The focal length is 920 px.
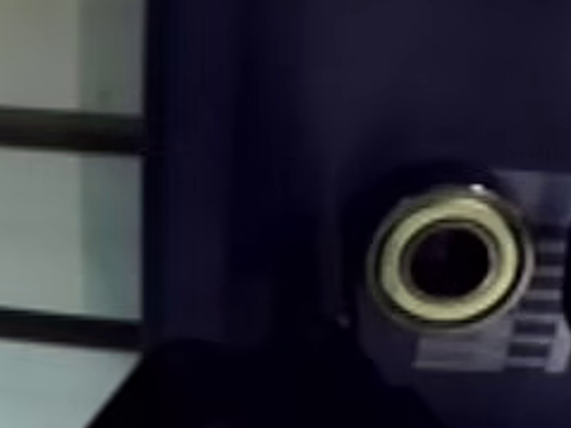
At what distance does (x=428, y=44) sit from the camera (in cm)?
16.8

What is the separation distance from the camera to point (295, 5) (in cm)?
16.5

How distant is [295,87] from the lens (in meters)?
0.172

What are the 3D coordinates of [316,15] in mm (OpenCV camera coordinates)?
(6, -36, 165)

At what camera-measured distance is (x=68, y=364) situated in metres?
0.213

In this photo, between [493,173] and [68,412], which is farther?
[68,412]

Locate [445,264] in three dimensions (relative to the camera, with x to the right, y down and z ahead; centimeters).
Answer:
(3.2, 1.0, 18.0)

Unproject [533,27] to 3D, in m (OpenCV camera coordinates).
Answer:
(0.047, -0.035, 0.166)

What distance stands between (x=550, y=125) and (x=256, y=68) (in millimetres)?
59

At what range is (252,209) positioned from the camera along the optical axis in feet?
0.601

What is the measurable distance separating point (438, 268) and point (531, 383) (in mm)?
46

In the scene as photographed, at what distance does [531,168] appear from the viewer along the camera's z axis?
179 millimetres

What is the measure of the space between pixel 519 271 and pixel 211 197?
64mm

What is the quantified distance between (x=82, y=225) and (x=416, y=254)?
7.1cm

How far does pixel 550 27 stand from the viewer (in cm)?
16.5

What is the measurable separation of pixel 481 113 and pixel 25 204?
0.097 meters

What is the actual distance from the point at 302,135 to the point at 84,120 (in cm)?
4.7

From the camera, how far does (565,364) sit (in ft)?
0.663

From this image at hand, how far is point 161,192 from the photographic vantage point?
0.156 meters
